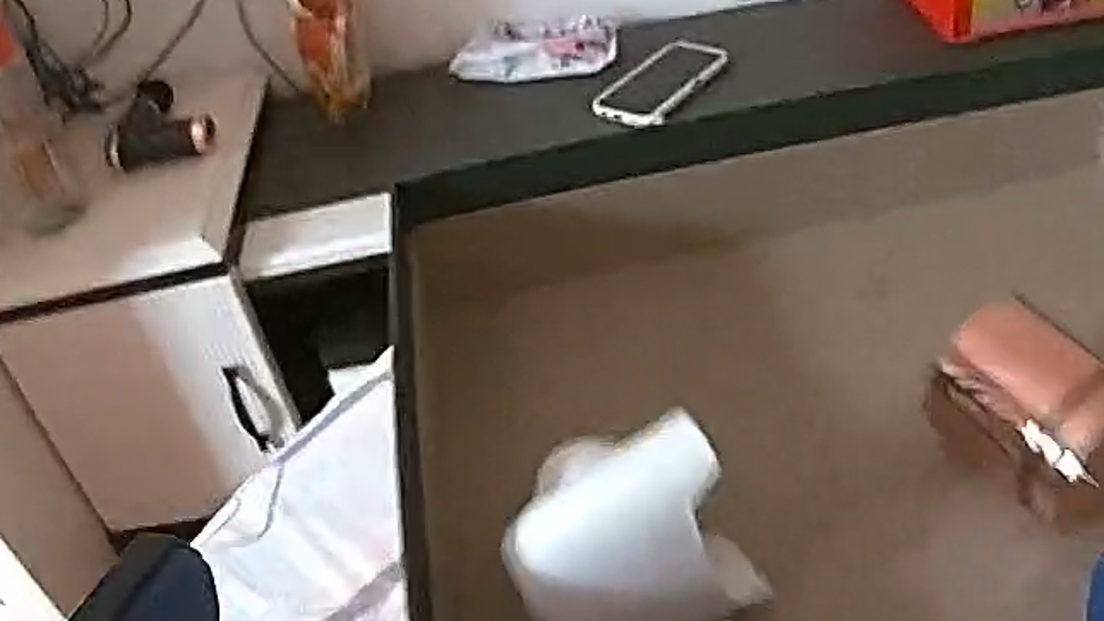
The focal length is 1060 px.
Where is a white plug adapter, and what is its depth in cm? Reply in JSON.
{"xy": [628, 548], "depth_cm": 23.1}
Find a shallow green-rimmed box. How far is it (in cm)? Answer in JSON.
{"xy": [408, 448], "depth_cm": 25.9}
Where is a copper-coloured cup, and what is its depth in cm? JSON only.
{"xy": [1043, 419], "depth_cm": 25.2}
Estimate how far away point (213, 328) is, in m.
0.98
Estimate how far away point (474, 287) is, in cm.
36.3
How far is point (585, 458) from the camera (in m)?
0.26
